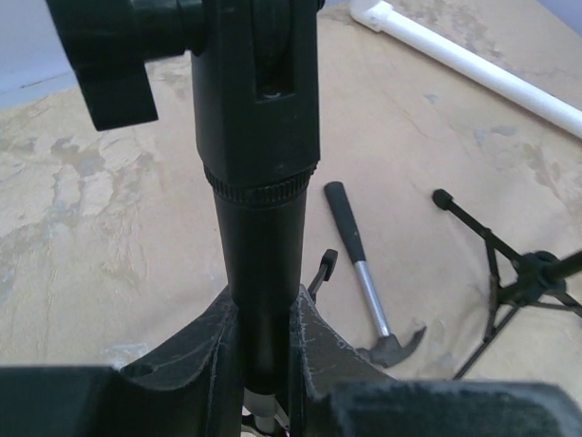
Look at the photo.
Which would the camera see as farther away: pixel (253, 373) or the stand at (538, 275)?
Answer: the stand at (538, 275)
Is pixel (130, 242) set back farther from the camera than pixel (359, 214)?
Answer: no
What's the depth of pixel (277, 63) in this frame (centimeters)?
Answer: about 6.2 cm
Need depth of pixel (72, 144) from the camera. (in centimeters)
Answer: about 35.2 cm
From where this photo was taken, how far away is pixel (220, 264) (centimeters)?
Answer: about 33.0 cm
